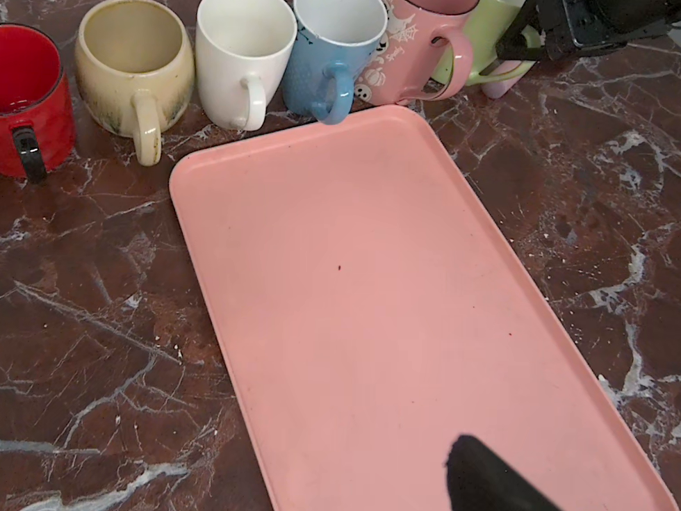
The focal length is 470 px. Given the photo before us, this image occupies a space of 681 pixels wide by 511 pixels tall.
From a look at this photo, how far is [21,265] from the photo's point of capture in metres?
0.318

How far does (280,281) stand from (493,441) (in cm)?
18.6

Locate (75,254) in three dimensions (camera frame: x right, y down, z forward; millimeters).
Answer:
(-210, 1, 336)

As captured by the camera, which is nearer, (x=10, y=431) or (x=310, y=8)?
(x=10, y=431)

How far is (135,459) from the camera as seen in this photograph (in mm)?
305

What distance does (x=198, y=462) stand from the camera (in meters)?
0.319

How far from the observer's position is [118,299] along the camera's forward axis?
0.337 metres

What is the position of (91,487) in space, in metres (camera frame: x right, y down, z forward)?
(-0.162, 0.141, 0.289)

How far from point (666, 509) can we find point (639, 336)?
126mm

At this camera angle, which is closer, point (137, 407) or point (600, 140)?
point (137, 407)

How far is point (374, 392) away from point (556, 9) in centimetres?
29.9

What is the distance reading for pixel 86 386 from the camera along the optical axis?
1.009ft

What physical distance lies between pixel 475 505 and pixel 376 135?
16.29 inches

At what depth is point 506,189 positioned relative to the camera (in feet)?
1.682

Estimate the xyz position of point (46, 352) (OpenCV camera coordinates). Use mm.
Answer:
(-211, 68, 305)

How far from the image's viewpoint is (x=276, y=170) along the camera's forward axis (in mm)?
428

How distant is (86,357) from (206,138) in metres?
0.210

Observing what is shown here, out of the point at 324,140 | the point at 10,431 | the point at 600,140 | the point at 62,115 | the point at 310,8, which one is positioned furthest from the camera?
the point at 600,140

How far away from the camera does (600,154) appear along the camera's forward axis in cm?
57.5

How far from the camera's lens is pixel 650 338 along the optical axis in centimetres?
49.2

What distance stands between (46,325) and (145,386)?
8.6cm

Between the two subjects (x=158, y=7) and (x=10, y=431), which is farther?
(x=158, y=7)

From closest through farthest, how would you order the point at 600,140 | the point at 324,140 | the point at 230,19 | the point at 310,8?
1. the point at 230,19
2. the point at 310,8
3. the point at 324,140
4. the point at 600,140
